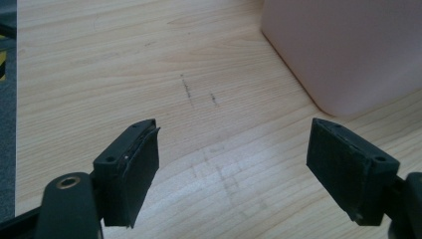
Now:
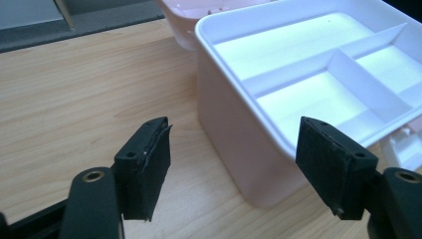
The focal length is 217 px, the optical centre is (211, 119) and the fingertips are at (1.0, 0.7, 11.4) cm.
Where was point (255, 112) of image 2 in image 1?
out of view
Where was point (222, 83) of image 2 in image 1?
out of view
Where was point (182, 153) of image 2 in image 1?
[243, 61]
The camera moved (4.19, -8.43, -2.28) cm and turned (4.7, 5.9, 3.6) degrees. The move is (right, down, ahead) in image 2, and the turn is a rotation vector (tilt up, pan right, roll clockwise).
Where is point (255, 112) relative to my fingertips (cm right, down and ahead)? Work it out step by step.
Same point in image 1: out of view, so can't triangulate
Depth ~ 14.0 cm
Right of the camera = (x - centre x) * depth / focal length = (255 - 211) * 14.0 / 217 = 2.8 cm
Down from the camera = (y - centre y) * depth / focal length = (112 - 119) * 14.0 / 217 = -0.5 cm
From the fingertips = (right, down, depth) - fingertips = (2.8, -0.5, 14.0) - (1.0, 0.7, 11.4) = (1.8, -1.2, 2.6) cm
Would closing now pinch that exact spot? no
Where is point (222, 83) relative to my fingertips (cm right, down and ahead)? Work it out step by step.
Same point in image 1: out of view, so can't triangulate
Depth ~ 17.1 cm
Right of the camera = (x - centre x) * depth / focal length = (222 - 211) * 17.1 / 217 = 0.9 cm
Down from the camera = (y - centre y) * depth / focal length = (83 - 119) * 17.1 / 217 = -2.8 cm
From the fingertips = (right, down, depth) - fingertips = (0.9, -2.8, 17.1) - (1.0, 0.7, 11.4) = (-0.1, -3.5, 5.7) cm
Would closing now pinch that exact spot? no
